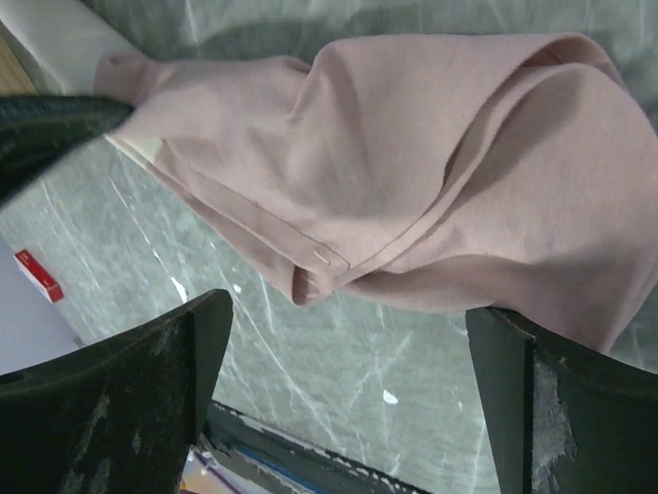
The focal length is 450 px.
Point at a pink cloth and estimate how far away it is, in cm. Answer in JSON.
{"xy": [433, 174], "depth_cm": 12.1}
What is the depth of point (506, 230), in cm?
11.9
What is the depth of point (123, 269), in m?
0.371
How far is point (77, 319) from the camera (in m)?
0.624
